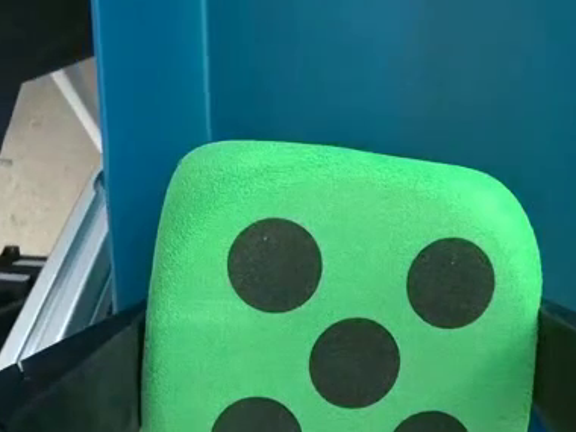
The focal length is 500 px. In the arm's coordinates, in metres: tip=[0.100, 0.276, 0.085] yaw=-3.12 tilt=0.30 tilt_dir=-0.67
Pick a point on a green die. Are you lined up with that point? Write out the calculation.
Green die: at (338, 366)
Spot straight below the gripper: (348, 325)
Gap right in the image ≈ 0.001 m
Gap up in the image ≈ -0.001 m
Image right, in the arm's axes = (cos(yaw), sin(yaw)) = (cos(-3.12), sin(-3.12)) = (-1.000, -0.022)
Image up, in the arm's axes = (-sin(yaw), cos(yaw)) = (0.022, -1.000)
Move = gap right · image right + gap up · image up = 0.001 · (-1.000, -0.022) + (-0.001) · (0.022, -1.000) = (-0.001, 0.001) m
Goal = tip + move = (0.100, 0.276) + (-0.001, 0.001) = (0.099, 0.277) m
Length of the move = √((-0.001)² + 0.001²) = 0.001 m
Lined up (within 0.02 m)? 0.001 < 0.02, so yes
